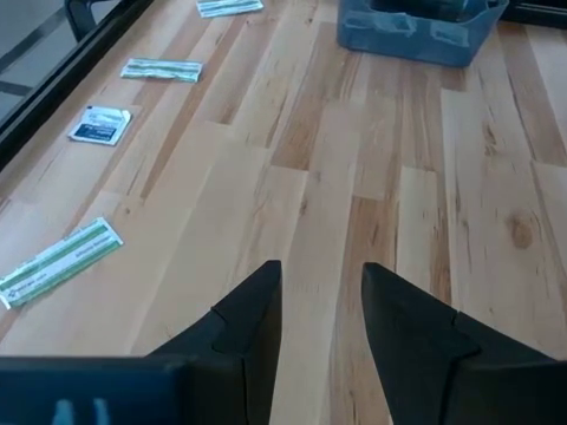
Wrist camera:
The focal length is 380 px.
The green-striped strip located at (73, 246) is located 276mm from the end effector's fingertips.
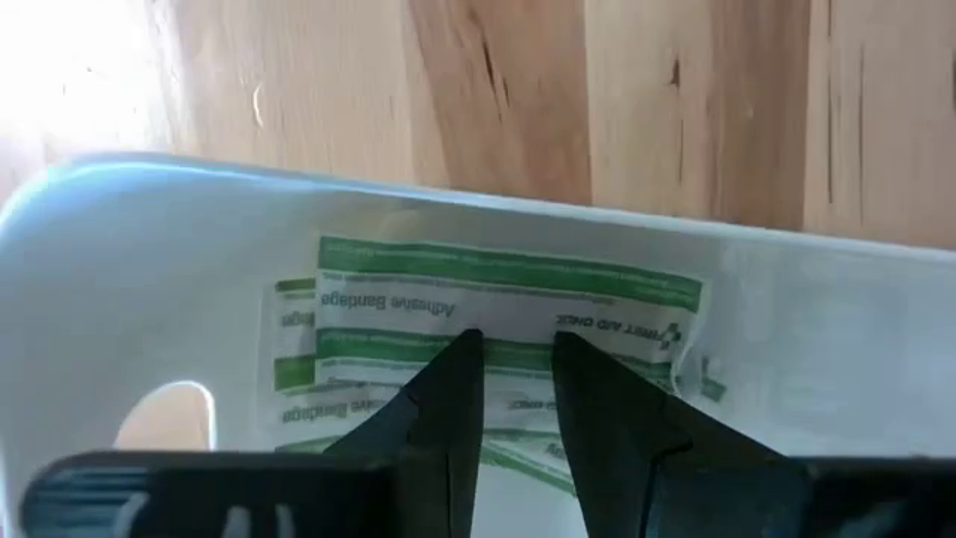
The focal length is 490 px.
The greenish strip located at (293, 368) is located 61mm from the end effector's fingertips.
